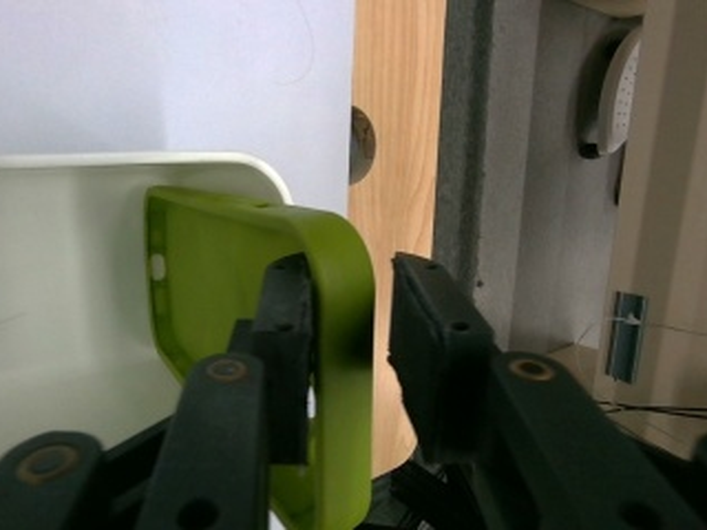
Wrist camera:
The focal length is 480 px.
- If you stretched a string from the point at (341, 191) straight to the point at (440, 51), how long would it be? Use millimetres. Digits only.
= 137
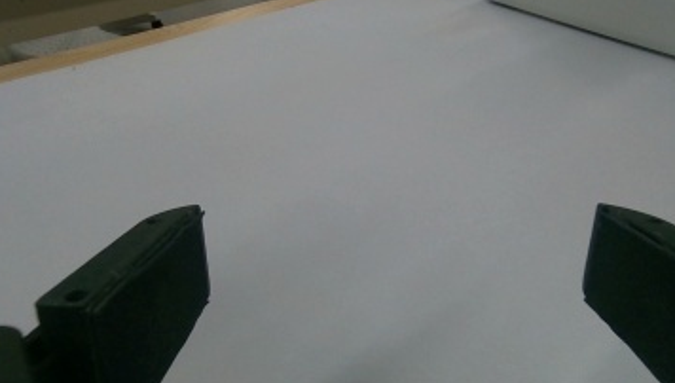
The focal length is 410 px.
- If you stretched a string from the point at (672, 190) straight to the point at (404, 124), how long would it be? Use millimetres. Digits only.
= 148
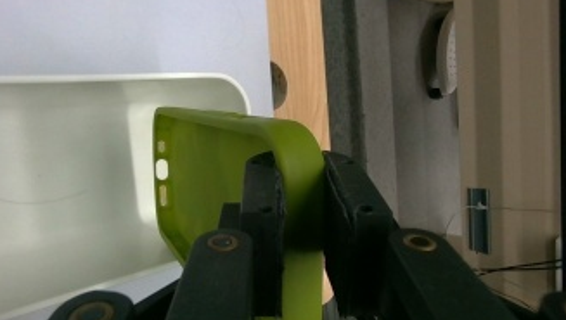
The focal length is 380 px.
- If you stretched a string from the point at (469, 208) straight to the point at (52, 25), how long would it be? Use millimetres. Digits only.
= 1302
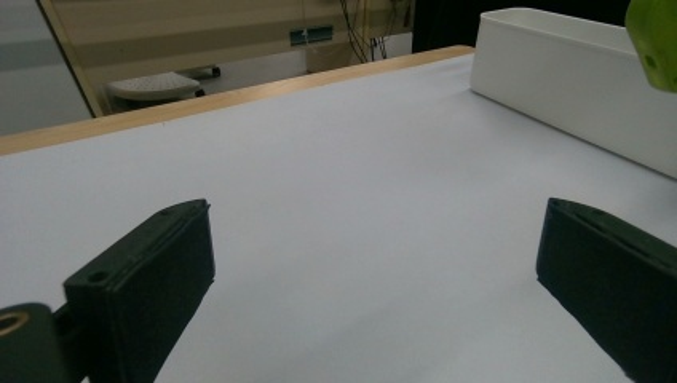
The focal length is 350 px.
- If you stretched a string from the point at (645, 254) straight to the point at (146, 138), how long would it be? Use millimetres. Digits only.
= 405
